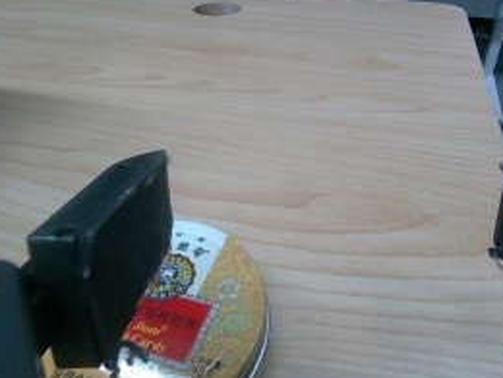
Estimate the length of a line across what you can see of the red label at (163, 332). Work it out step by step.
Actual size ~ 1.6 cm
Edge pixels: (156, 355), (175, 298)
Apparent size = sqrt((175 - 156)**2 + (355 - 298)**2) = 60 px
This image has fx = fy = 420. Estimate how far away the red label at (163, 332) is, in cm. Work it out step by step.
Depth = focal length * actual size / apparent size = 420 * 1.6 / 60 = 11.2 cm
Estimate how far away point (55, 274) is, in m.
0.06
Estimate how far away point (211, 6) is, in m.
0.43
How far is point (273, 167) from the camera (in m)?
0.21
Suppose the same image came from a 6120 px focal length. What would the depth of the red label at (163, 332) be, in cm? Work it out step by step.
Depth = focal length * actual size / apparent size = 6120 * 1.6 / 60 = 163.2 cm
